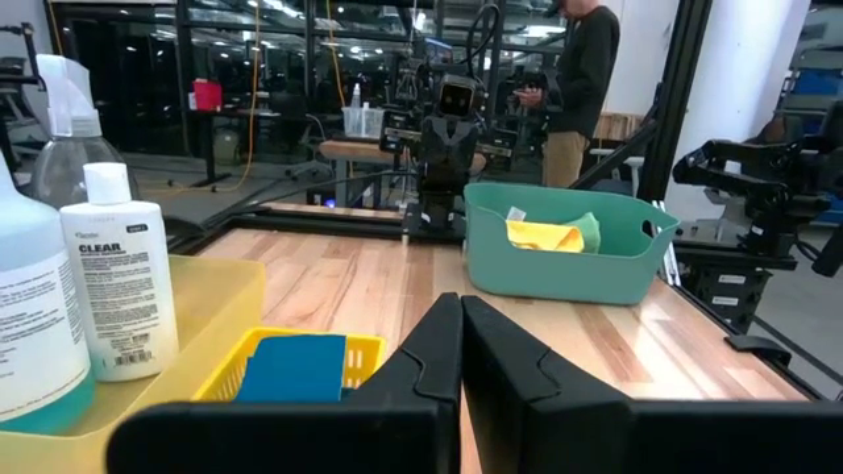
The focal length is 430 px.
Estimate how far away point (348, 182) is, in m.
2.160
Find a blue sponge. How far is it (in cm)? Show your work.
Position in the image: (294, 366)
Endpoints: (246, 369), (343, 369)
Span in pixels = 343 - 246 = 97 px
True span ≈ 6.3 cm
Depth = focal length * true span / span in pixels = 430 * 6.3 / 97 = 27.9 cm
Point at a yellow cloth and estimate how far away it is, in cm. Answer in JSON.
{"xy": [534, 236], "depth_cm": 60.2}
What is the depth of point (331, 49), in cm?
432.2
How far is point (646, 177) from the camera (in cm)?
71.9
